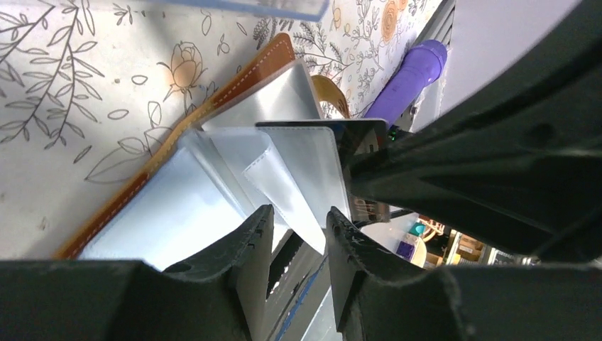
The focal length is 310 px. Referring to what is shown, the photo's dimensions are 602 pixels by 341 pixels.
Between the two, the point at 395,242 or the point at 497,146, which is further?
the point at 395,242

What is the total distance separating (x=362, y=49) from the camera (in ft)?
0.882

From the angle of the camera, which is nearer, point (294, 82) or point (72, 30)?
point (72, 30)

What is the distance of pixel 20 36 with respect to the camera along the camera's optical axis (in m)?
0.086

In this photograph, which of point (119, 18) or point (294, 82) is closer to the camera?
point (119, 18)

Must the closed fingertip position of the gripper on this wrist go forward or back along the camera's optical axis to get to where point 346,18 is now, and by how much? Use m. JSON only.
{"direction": "forward", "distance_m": 0.082}

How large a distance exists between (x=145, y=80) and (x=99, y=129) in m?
0.026

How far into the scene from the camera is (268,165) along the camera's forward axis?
13.4 centimetres

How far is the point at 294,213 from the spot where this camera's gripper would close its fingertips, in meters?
0.010

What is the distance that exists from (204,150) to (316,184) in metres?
0.055

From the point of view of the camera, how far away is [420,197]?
0.440 ft

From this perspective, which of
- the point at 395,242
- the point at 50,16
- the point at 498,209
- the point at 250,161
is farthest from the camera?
the point at 395,242

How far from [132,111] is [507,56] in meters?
0.603

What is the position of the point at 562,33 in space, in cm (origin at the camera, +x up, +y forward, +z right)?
(4.1, 8.9, 7.6)

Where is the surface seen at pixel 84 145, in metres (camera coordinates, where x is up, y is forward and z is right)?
(0.010, 0.107, -0.077)

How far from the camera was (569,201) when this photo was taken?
100 mm

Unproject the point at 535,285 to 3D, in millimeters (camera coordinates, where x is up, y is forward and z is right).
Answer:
(-12, 32, 25)

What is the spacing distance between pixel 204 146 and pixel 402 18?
28.7cm

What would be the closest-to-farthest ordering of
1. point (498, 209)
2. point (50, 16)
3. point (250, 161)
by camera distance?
point (50, 16) → point (498, 209) → point (250, 161)

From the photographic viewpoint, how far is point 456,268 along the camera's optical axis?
3.4cm

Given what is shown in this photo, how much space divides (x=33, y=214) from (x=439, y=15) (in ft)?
1.705

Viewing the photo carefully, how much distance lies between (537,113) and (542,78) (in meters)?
0.011

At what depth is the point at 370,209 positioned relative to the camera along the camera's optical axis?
0.537ft

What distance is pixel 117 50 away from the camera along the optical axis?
10.8 centimetres

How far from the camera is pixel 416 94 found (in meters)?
0.352

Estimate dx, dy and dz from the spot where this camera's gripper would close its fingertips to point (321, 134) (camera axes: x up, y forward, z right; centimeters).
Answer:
(3.4, -2.6, 1.0)

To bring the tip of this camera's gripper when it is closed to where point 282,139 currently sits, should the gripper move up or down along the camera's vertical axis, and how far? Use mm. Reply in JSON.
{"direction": "up", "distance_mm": 33}
